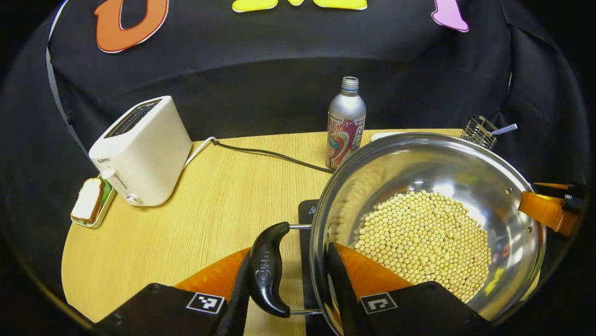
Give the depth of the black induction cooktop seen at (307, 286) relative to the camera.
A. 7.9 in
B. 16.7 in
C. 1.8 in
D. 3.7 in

A.

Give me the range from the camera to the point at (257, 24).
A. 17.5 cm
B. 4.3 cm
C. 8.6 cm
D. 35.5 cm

D.

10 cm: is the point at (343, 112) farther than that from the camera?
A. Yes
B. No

A.

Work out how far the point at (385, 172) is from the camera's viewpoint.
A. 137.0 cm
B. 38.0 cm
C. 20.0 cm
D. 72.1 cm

C.

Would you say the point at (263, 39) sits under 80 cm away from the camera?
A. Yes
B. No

A.

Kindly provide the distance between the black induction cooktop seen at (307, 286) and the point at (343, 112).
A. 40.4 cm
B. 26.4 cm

B.

